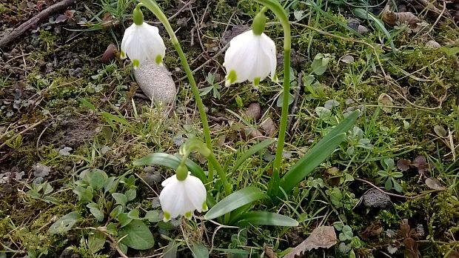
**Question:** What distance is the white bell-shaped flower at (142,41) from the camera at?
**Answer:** 13.3 in

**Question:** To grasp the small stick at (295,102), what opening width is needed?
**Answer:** 0.1 in

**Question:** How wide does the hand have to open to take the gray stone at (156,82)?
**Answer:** 0.8 in

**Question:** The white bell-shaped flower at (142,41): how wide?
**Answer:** 0.9 in

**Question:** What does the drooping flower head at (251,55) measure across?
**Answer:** 0.8 in

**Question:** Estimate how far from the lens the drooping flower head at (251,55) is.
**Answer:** 12.4 in

